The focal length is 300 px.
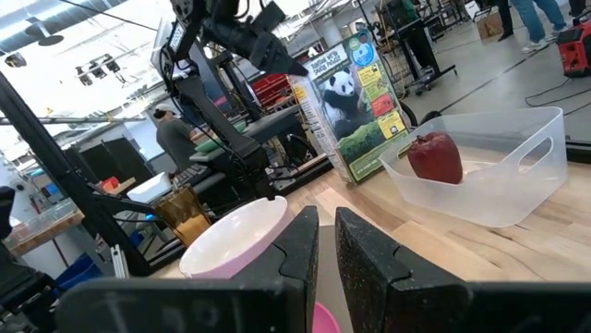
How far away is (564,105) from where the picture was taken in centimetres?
238.0

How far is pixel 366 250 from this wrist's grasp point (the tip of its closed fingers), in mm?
37

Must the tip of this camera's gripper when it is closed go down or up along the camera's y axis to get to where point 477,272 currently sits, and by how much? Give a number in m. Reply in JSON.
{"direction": "down", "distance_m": 0.086}

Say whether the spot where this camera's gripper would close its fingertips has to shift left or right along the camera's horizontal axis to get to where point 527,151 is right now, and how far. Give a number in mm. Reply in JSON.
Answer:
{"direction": "right", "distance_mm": 229}

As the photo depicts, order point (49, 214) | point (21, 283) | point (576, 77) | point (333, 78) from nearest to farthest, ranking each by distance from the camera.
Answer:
point (333, 78) → point (21, 283) → point (49, 214) → point (576, 77)

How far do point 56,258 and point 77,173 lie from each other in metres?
2.928

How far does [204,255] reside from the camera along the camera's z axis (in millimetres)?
497

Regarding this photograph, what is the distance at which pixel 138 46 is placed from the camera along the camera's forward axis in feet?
13.629

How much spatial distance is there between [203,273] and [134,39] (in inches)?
185.77

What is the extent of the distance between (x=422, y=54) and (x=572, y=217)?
17.513 feet

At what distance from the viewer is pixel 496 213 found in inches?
12.98

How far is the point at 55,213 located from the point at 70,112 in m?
2.395

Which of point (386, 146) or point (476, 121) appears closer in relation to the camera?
point (476, 121)

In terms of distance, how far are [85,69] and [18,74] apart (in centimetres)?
67.3

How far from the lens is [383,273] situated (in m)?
0.062

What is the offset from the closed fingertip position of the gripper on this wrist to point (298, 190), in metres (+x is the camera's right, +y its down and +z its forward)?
(-0.012, 0.035, 0.681)

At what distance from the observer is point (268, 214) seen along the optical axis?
1.749 ft

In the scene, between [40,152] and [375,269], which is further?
[40,152]

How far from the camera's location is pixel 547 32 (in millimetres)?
3802

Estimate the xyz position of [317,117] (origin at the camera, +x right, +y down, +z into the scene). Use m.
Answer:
(0.035, -0.104, 0.591)

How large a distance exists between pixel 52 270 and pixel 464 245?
3.645 m

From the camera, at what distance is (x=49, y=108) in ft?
12.519

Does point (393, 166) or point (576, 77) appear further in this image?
point (576, 77)

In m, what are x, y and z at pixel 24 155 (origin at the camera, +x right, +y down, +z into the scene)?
(-3.195, -0.164, 3.440)

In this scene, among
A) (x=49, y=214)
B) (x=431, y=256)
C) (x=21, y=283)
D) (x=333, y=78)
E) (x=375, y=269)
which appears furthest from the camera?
(x=49, y=214)

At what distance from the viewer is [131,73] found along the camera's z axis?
13.806ft

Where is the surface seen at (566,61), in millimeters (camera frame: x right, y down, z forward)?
(2510, -1018, 2786)
